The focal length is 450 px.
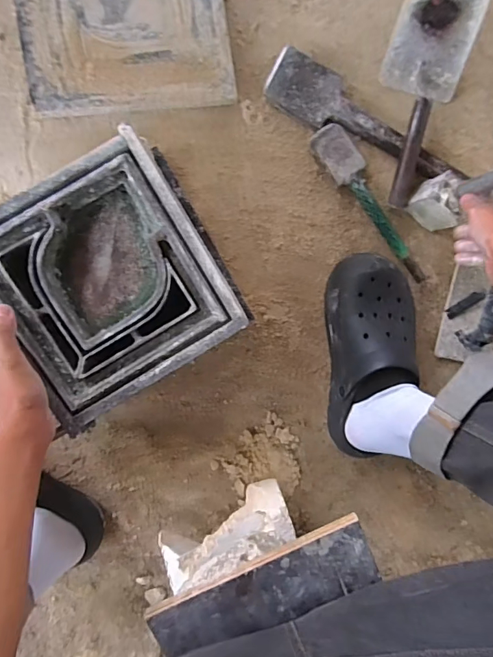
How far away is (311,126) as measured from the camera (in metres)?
0.609

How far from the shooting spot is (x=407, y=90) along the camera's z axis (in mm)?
630

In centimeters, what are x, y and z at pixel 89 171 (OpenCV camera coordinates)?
(-15.6, -15.6, 46.2)

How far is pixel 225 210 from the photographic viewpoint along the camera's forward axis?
60.7 cm

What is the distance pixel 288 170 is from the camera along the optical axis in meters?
0.614

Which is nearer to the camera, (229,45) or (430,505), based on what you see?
(229,45)

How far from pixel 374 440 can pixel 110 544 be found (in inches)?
16.07

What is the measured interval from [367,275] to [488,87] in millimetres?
341

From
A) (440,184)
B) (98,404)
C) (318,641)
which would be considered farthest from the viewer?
(440,184)

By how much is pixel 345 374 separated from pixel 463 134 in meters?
0.389

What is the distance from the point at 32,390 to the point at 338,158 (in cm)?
46.8

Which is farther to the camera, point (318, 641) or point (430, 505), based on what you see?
point (430, 505)

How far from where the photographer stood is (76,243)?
493 millimetres

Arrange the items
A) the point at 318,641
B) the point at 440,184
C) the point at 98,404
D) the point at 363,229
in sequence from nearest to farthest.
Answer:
1. the point at 318,641
2. the point at 98,404
3. the point at 440,184
4. the point at 363,229

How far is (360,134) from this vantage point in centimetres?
61.4

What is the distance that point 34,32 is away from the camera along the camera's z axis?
1.871 feet

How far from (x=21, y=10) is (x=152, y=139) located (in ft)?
0.681

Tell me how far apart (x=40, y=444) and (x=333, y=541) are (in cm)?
31.9

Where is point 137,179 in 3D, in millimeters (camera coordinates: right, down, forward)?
(-109, -149, 466)

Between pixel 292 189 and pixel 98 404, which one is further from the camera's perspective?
pixel 292 189

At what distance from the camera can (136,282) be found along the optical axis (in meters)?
0.500

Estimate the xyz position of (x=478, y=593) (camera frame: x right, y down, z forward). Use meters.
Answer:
(0.183, 0.209, 0.337)

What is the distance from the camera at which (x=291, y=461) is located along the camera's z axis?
2.091 ft
